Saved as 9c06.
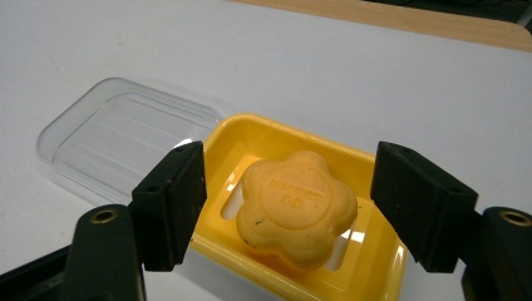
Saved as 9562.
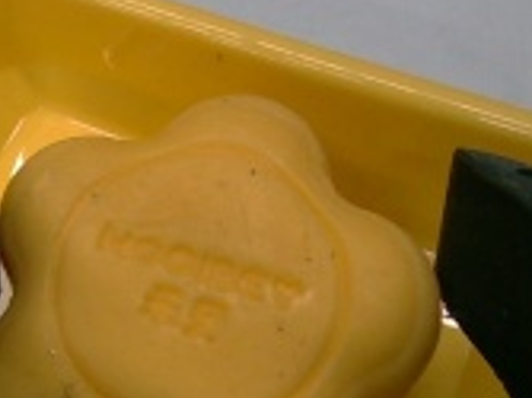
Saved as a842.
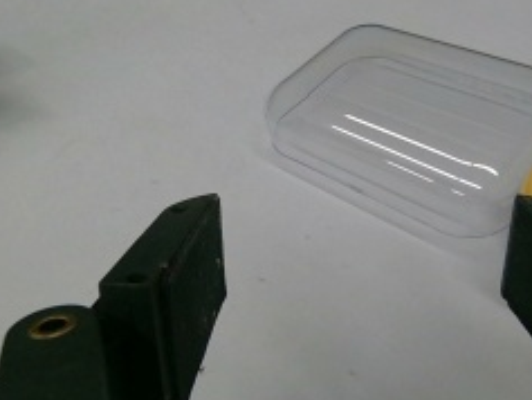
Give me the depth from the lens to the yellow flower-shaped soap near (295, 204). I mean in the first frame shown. 0.137 m.
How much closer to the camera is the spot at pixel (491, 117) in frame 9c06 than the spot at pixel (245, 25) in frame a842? 0.124 m.
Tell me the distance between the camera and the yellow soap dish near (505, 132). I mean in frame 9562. 0.114 m.
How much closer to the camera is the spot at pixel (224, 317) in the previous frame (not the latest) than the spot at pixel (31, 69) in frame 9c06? 0.206 m.
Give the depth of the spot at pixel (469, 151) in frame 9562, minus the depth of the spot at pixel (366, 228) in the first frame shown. -0.051 m.
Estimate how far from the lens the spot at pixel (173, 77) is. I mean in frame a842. 0.318 m.
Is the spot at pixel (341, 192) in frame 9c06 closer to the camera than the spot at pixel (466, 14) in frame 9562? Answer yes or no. Yes.
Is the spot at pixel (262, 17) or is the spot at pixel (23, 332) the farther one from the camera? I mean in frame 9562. The spot at pixel (262, 17).
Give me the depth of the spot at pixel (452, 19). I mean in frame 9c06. 0.325 m.
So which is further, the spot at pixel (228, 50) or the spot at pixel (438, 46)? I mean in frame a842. The spot at pixel (228, 50).
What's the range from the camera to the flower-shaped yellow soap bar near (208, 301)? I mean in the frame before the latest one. 0.088 m.
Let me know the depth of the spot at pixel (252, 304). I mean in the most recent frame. 0.194 m.
